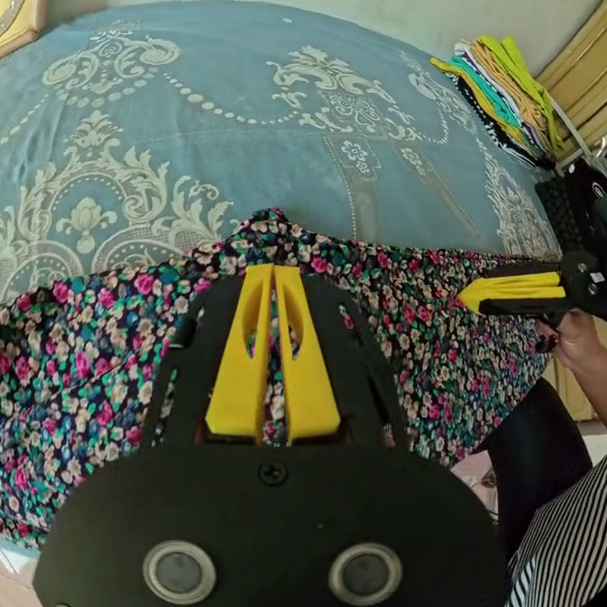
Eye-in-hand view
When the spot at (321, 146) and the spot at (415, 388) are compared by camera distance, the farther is the spot at (321, 146).
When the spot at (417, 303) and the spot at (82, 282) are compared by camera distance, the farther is the spot at (417, 303).
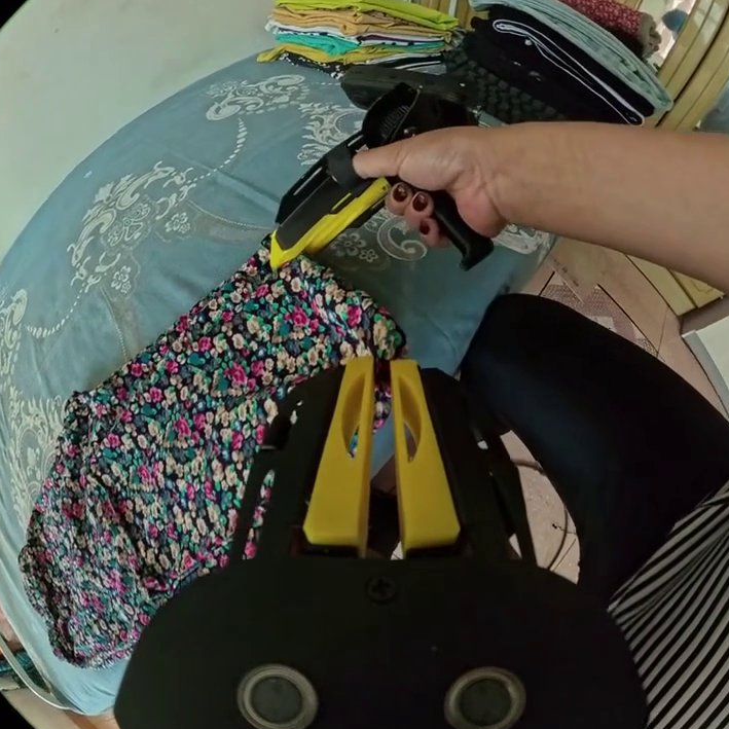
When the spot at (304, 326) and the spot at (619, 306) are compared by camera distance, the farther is the spot at (619, 306).
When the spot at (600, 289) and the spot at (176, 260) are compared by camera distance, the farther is the spot at (600, 289).
